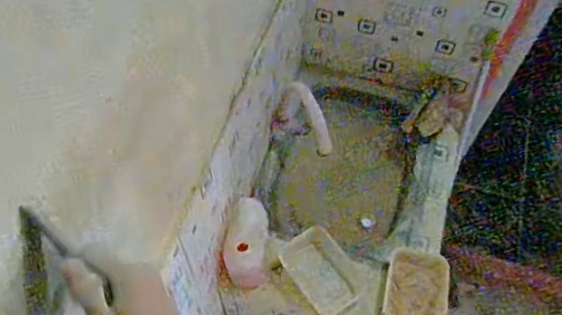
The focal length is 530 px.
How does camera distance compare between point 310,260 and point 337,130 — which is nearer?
point 310,260

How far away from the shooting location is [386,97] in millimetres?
1240

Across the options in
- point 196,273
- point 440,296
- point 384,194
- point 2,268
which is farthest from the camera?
point 384,194

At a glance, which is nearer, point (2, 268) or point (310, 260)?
point (2, 268)

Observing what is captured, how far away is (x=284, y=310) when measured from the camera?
43.26 inches

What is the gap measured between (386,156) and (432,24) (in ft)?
0.996

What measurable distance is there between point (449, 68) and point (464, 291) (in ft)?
1.596

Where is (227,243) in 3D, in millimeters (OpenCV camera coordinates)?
(-102, 162, 1005)

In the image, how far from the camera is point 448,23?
3.715 feet

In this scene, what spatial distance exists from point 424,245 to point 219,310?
448 mm

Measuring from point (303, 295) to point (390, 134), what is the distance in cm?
41.8

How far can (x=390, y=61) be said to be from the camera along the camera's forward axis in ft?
4.047

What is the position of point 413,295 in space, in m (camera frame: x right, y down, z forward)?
(0.270, 0.281, 1.079)

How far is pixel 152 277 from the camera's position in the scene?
675mm

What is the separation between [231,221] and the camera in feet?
3.291

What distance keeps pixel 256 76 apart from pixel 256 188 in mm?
301

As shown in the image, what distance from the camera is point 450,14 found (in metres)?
1.124

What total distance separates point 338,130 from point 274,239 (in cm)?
33.7

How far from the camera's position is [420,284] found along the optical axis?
3.556 ft

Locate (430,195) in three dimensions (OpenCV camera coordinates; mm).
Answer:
(331, 86, 1178)

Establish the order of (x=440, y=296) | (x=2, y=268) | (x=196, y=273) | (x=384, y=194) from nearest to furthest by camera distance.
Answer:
1. (x=2, y=268)
2. (x=196, y=273)
3. (x=440, y=296)
4. (x=384, y=194)

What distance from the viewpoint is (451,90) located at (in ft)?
3.969
